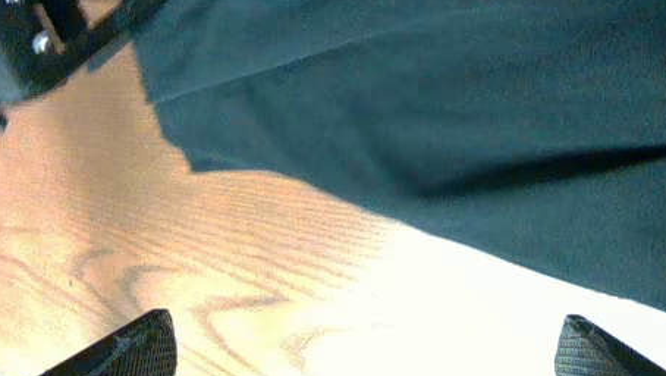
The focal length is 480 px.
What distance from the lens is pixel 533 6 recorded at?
0.510 ft

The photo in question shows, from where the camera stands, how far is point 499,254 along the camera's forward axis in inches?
7.13

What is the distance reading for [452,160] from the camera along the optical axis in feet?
0.603

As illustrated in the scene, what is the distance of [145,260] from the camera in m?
0.423

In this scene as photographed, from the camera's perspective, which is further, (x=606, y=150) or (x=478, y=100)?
(x=478, y=100)

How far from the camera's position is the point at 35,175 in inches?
20.35

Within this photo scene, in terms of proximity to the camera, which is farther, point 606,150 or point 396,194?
point 396,194

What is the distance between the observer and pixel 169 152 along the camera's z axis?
36.4 cm

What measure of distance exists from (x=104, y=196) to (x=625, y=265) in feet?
1.365

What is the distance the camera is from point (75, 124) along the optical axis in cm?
44.2

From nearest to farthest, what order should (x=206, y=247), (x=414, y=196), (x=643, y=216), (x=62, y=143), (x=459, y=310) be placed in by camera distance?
1. (x=643, y=216)
2. (x=414, y=196)
3. (x=459, y=310)
4. (x=206, y=247)
5. (x=62, y=143)

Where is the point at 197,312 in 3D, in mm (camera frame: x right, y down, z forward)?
(-108, 99, 392)

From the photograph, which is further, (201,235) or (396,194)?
(201,235)

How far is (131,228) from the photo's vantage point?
42.4 centimetres

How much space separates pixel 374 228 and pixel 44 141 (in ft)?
1.264

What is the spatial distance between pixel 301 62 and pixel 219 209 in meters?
0.165

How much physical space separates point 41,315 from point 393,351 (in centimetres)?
50.9

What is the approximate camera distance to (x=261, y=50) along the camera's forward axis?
0.684ft

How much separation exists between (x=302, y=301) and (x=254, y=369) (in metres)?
0.089

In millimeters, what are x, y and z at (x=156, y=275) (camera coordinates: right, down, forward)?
(-149, 74, 418)

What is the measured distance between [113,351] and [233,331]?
0.302 metres

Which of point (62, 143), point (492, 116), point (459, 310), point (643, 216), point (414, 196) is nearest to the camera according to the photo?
point (643, 216)

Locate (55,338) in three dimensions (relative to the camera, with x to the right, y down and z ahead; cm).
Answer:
(-33.0, 17.9, 59.4)
